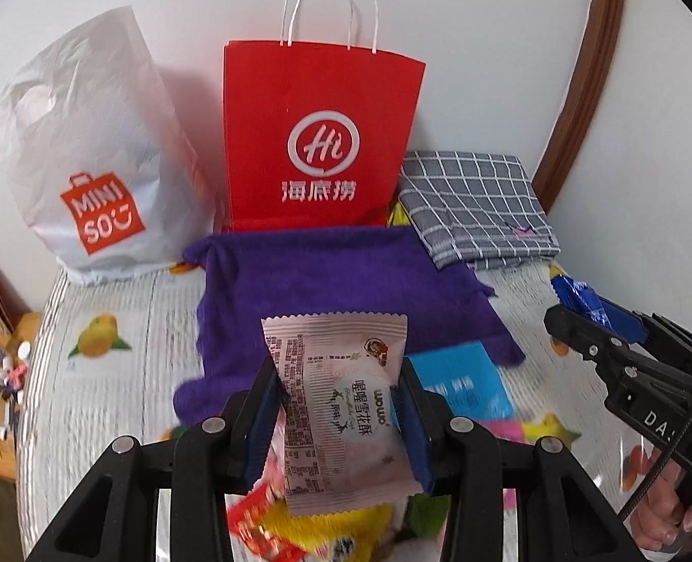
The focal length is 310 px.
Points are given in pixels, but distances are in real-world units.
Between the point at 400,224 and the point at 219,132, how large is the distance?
0.303 metres

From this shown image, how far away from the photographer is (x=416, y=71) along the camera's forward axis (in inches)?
11.79

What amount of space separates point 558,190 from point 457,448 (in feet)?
2.609

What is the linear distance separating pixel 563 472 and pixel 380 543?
19.2cm

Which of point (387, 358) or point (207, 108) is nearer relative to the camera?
point (387, 358)

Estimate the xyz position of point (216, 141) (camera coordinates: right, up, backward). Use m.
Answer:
(-0.187, 0.204, -0.396)

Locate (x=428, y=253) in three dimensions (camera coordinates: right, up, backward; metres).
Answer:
(0.114, 0.038, -0.422)

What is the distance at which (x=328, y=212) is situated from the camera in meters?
0.416

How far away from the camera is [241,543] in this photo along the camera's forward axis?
0.176m

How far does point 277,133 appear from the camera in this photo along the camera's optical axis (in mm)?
314

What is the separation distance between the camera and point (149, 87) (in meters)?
0.224

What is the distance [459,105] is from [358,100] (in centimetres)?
27.2

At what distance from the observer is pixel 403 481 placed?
0.096 metres

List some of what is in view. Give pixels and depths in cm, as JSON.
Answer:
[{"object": "purple cloth", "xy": [332, 284], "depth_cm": 39.5}, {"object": "light blue packet", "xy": [464, 381], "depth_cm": 25.8}, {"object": "white plastic shopping bag", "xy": [87, 177], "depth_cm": 22.8}, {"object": "red paper bag", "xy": [316, 136], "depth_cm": 33.0}, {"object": "folded grey checked cloth", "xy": [474, 202], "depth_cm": 50.8}, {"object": "pale pink snack packet", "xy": [342, 406], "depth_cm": 10.0}]

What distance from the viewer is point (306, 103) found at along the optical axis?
0.296 metres

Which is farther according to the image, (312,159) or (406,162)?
(406,162)

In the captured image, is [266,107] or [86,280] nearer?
[266,107]

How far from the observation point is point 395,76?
0.298 metres
